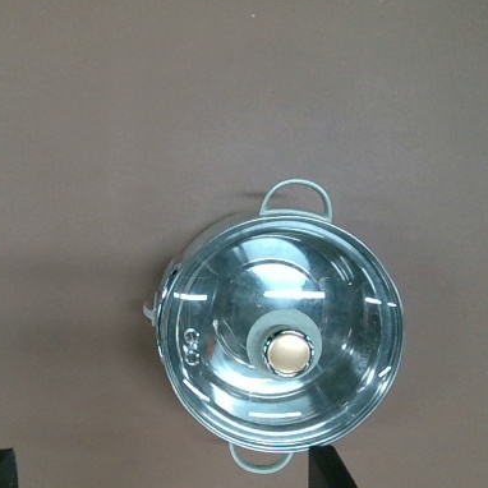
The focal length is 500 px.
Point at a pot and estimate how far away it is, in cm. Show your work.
Pixel: (276, 312)
Edge pixels: (179, 396), (380, 262)
Size in the image = √((380 − 179)² + (396 − 262)²) = 242 px
Real size ≈ 23.6 cm
Distance from the camera = focal length × real size / size in the image = 500 × 23.6 / 242 = 48.8 cm
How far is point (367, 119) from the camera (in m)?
0.584
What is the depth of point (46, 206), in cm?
61.0
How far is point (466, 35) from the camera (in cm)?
56.8
